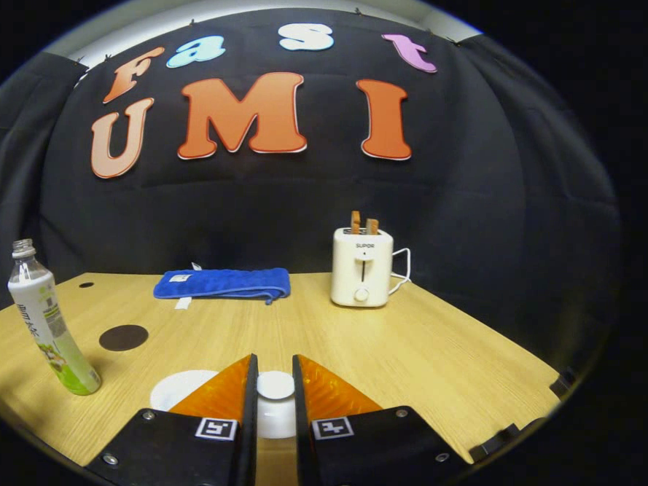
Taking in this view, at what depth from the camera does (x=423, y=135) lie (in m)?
0.635

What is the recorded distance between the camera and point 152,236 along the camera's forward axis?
573mm

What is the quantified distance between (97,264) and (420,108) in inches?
50.38

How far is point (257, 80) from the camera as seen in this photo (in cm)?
52.2

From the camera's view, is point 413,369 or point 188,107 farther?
point 188,107

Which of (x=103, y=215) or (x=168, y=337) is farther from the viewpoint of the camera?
(x=103, y=215)

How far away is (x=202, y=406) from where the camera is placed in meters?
0.068

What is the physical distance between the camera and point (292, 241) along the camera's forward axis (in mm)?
674

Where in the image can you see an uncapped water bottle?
(48, 329)

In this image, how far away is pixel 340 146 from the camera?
62.2cm

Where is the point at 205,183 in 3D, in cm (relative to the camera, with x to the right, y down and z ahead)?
(-32.2, -19.9, 57.9)

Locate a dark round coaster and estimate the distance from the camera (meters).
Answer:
[124, 337], 0.252 meters

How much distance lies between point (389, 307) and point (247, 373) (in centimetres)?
42.4

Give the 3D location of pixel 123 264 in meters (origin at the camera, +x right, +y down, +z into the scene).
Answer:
(-0.657, 0.072, 0.563)

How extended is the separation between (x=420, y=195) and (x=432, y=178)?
83 mm

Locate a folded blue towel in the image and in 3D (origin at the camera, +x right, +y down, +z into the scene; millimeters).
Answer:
(222, 285), at (-236, 113, 504)

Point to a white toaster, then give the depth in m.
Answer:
(361, 275), 0.466 m

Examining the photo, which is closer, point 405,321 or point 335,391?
point 335,391

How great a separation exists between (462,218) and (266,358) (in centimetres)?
70.3

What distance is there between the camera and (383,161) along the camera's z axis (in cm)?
64.9

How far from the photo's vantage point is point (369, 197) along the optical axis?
67.5cm
